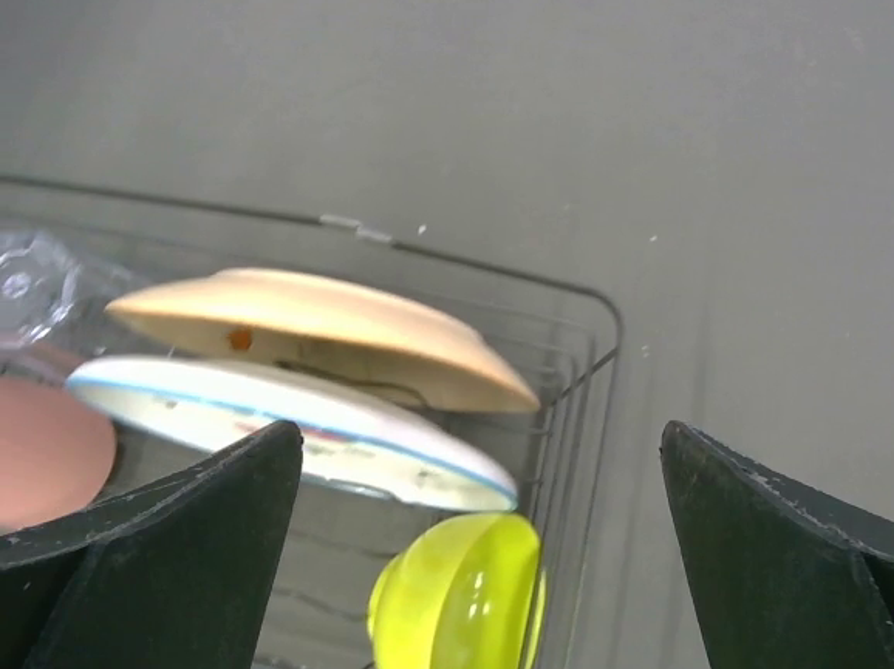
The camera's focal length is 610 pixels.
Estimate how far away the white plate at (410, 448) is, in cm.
22.7
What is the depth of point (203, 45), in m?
0.50
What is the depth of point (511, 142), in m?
0.47
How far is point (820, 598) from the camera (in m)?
0.08
